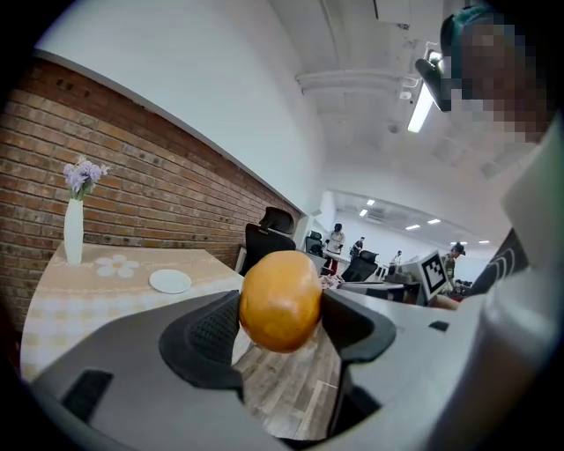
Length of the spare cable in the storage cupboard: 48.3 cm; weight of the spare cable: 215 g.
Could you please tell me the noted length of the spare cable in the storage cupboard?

The spare cable is noted as 48.3 cm long.

Hey, which is nearer the camera, the spot at pixel (x=392, y=225) or the spot at pixel (x=346, y=302)?

the spot at pixel (x=346, y=302)

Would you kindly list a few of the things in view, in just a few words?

Orange fruit, gripper, vase, flowers, plate, table, chairs

I need the depth offset of the spot at pixel (x=315, y=232) relative to the spot at pixel (x=285, y=316), please.

296 cm

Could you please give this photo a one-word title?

Gripping

Let me know the depth of the small white plate located at (x=170, y=280).

39 cm

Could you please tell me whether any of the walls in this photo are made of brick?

Yes, there is a brick wall on the left side.

